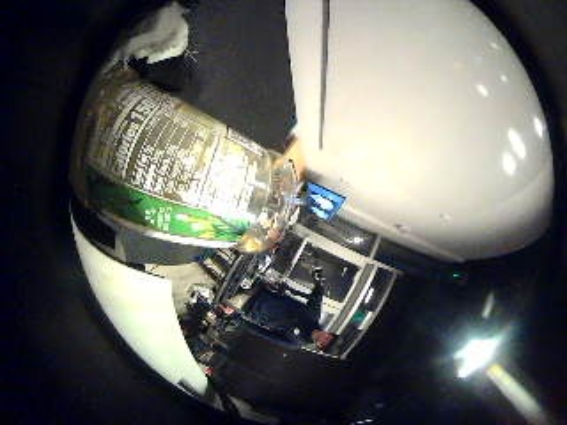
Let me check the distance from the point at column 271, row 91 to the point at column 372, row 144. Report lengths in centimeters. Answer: ~57.1 centimeters
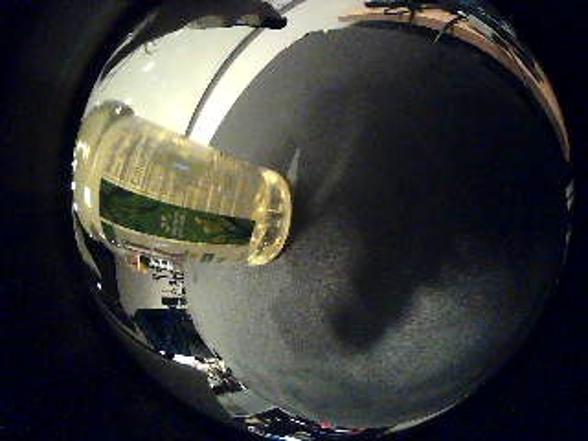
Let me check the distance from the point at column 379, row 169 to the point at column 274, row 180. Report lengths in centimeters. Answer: ~6.2 centimeters
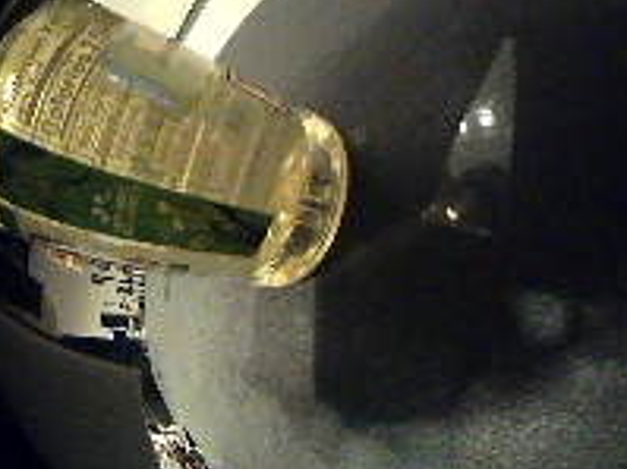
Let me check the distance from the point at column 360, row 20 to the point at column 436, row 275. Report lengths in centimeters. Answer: ~14.6 centimeters
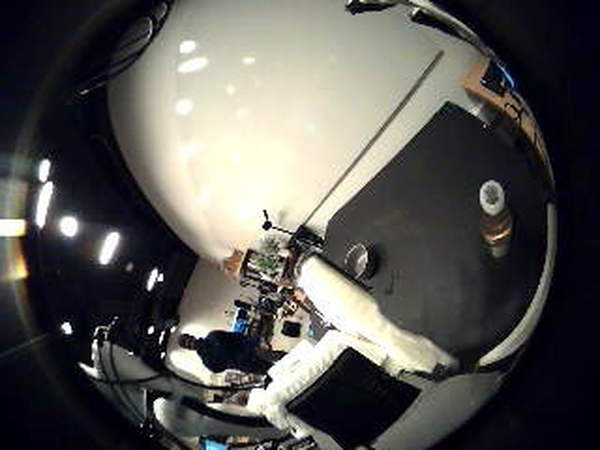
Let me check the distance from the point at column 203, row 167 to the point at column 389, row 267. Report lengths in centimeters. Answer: ~153.6 centimeters
